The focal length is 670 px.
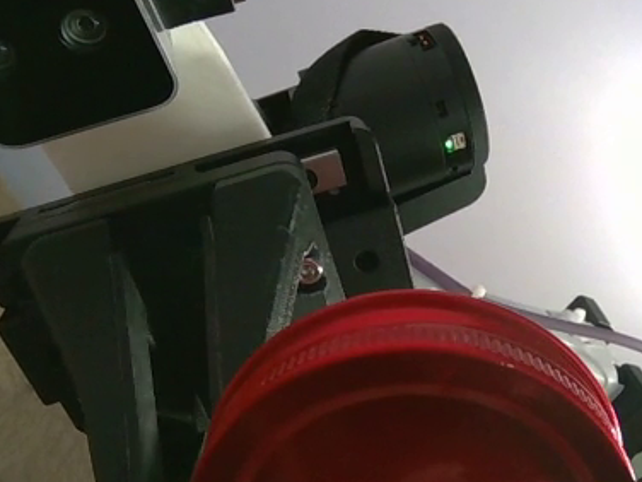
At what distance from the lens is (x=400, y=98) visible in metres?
0.235

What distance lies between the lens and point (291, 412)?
0.269 ft

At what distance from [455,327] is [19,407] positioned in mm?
551

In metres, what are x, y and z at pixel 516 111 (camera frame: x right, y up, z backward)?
(0.219, 0.145, -0.737)

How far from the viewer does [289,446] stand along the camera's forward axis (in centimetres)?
8.5

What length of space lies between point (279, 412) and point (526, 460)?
0.032 meters

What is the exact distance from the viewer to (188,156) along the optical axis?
177 millimetres

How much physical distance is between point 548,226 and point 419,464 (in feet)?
2.434

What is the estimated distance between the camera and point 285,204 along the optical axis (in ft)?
0.472

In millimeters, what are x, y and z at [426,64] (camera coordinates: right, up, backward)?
(37, 62, -236)

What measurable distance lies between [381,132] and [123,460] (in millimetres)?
155

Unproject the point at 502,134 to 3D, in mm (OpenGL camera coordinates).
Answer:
(205, 121, -745)

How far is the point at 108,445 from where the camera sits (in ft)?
0.372

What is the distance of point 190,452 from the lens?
148mm

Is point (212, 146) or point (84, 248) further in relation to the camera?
point (212, 146)

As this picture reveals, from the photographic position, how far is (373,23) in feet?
2.340

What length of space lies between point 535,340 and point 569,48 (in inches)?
28.15

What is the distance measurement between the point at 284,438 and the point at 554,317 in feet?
1.156

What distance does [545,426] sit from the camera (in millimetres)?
77

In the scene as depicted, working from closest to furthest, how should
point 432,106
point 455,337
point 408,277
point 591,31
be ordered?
point 455,337
point 408,277
point 432,106
point 591,31

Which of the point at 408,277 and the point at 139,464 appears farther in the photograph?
the point at 408,277

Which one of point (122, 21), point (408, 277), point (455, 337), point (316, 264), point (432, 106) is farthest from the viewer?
point (432, 106)

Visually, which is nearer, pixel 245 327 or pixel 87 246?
pixel 245 327
